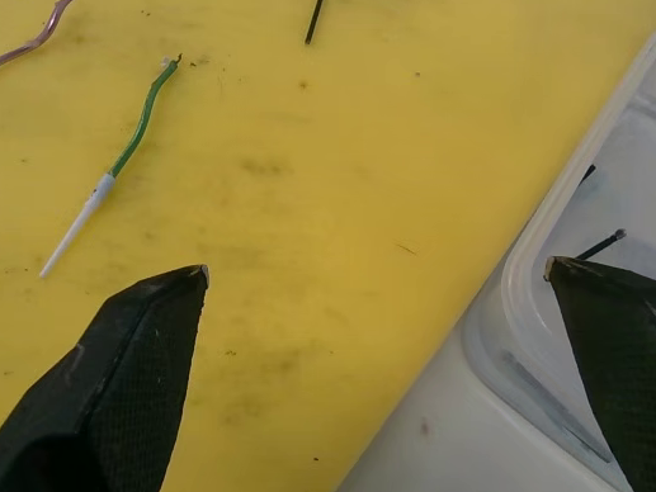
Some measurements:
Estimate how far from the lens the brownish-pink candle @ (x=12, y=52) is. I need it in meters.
0.218

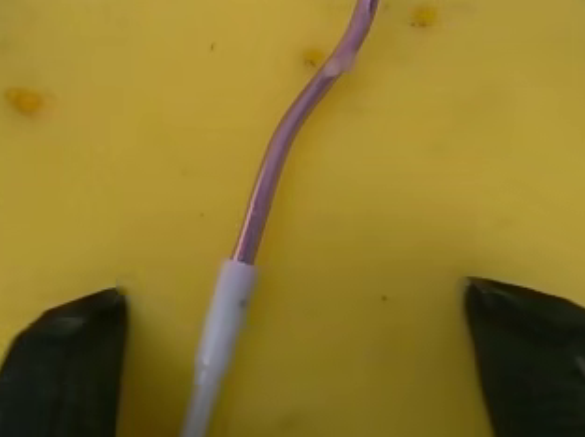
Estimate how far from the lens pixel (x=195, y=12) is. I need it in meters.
0.117

